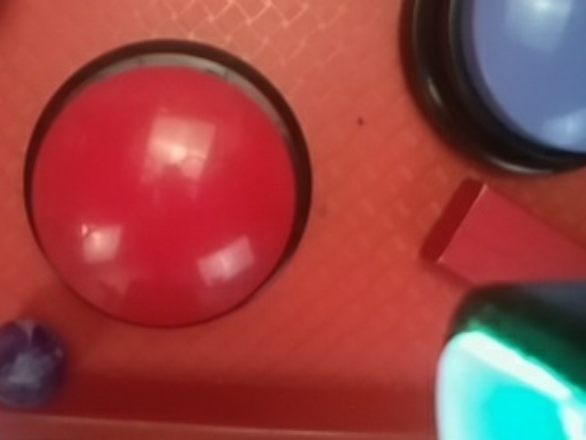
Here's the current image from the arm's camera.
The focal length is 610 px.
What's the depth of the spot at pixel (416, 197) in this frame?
20.4 centimetres
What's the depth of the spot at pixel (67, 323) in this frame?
19.4 centimetres
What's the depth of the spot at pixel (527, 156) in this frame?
18.7 centimetres
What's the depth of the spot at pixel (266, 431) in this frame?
19.7 centimetres
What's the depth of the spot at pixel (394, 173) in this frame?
20.2 centimetres
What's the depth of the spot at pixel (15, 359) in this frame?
17.3 centimetres
